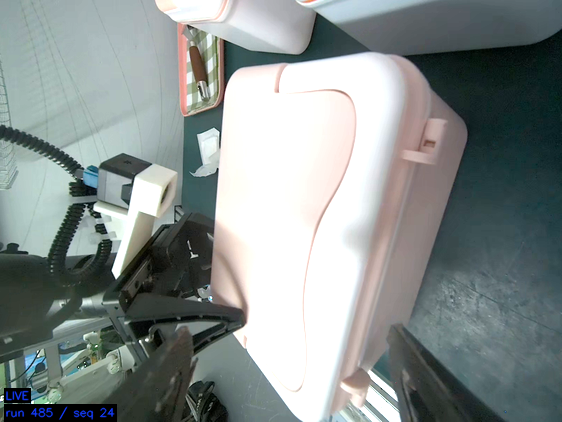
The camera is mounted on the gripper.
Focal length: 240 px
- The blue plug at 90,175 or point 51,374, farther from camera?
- point 51,374
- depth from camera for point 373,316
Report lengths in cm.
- 14.1cm
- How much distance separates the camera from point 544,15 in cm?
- 13.7cm
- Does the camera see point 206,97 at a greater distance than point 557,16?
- yes
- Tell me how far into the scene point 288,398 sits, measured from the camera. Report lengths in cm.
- 17.1cm
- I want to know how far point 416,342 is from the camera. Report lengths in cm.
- 8.0cm
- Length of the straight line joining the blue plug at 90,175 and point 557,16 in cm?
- 33.3cm
